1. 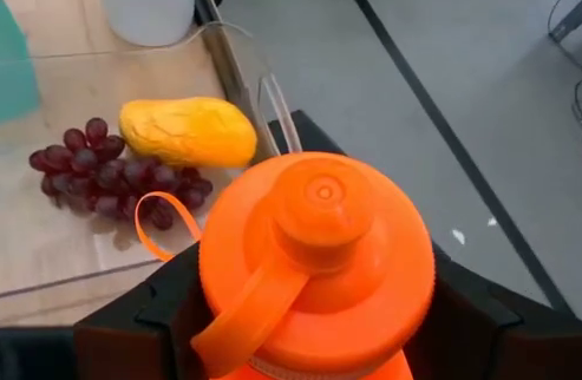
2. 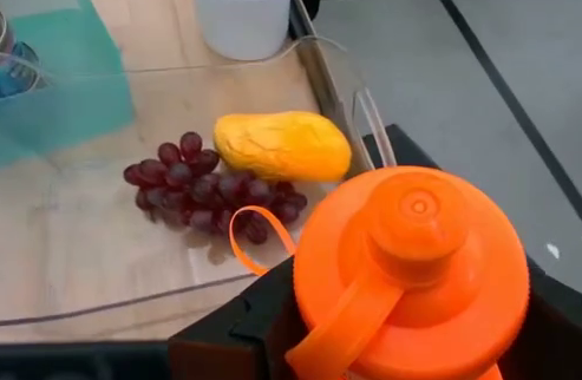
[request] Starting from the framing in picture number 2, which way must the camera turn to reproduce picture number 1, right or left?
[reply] Right
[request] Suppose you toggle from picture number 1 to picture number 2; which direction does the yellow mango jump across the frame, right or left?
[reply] Right
